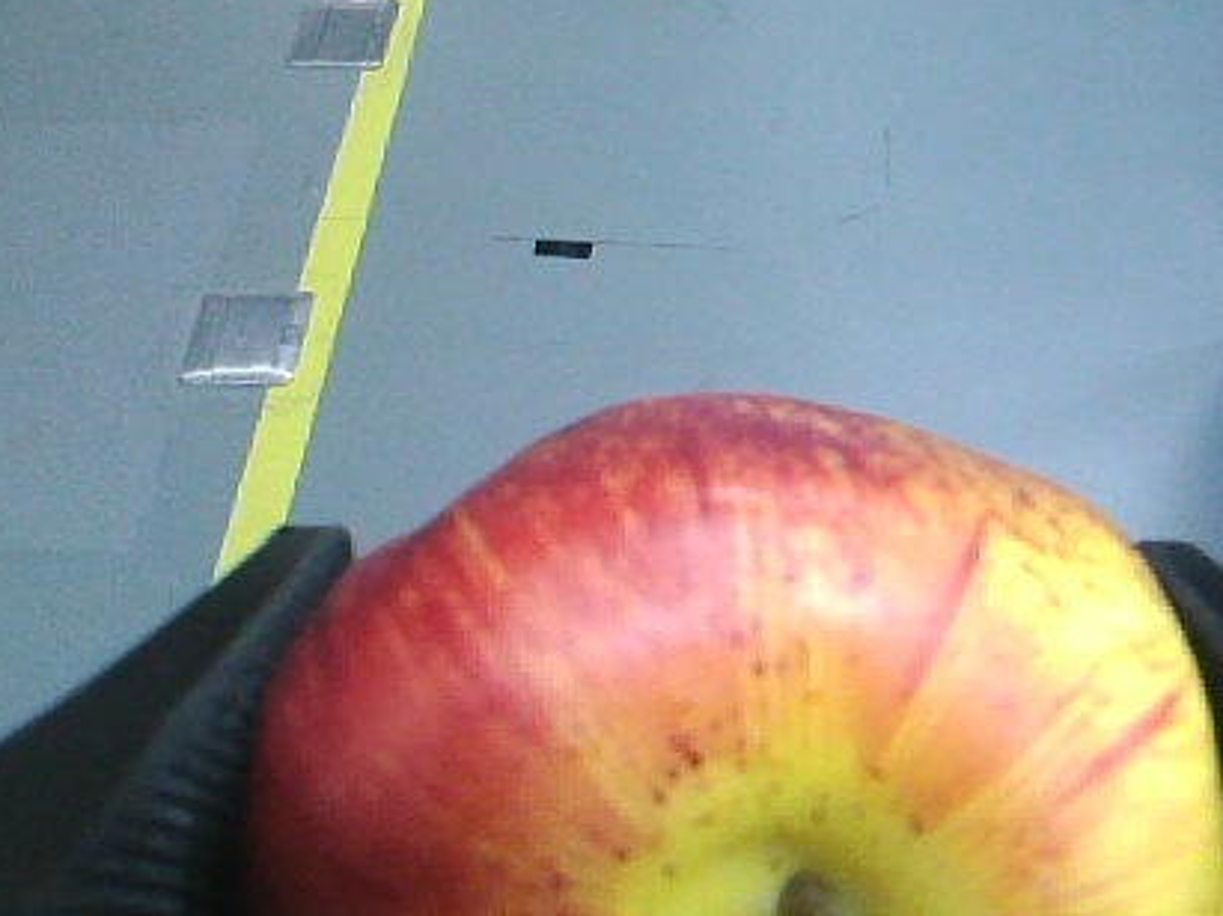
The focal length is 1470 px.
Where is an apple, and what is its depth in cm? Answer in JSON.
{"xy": [763, 715], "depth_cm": 9.6}
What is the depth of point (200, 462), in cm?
146.8
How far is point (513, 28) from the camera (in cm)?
179.8
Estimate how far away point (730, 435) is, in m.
0.110
